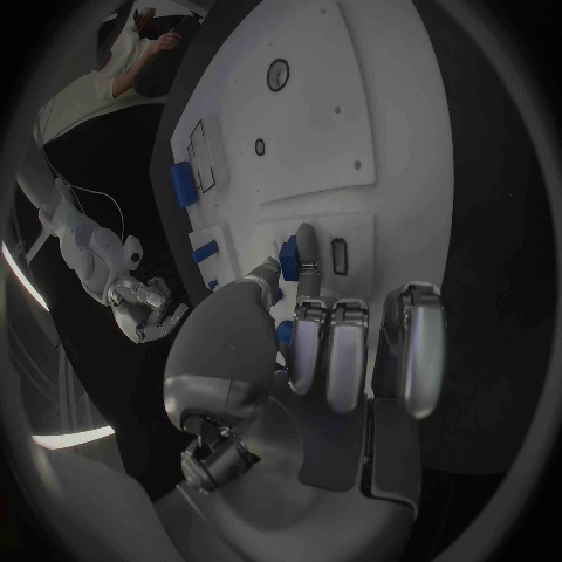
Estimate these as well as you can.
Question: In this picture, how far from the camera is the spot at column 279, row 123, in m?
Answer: 0.095 m

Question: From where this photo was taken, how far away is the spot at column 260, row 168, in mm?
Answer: 122 mm

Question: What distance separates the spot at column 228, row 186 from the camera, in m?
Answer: 0.169 m

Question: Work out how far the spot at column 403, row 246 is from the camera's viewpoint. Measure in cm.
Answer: 8.6 cm

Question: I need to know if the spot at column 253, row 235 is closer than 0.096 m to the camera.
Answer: no

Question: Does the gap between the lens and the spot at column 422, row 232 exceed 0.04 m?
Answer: yes

